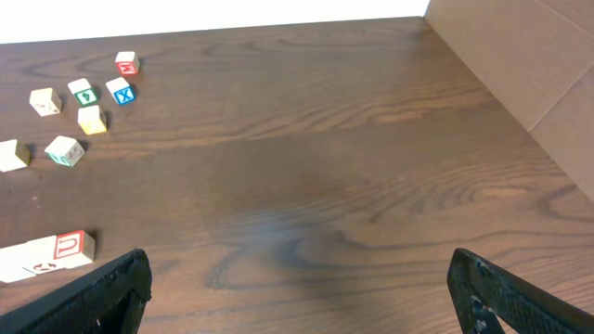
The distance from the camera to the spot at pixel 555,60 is 0.484 metres.
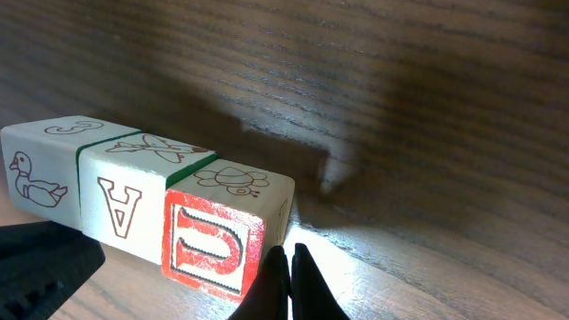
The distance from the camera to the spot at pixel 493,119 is 0.083 metres.
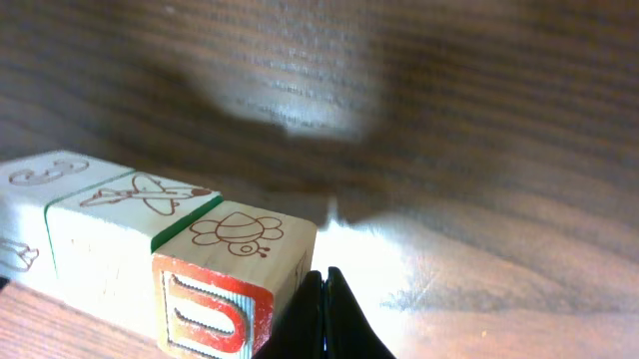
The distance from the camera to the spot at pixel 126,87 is 0.110 metres.
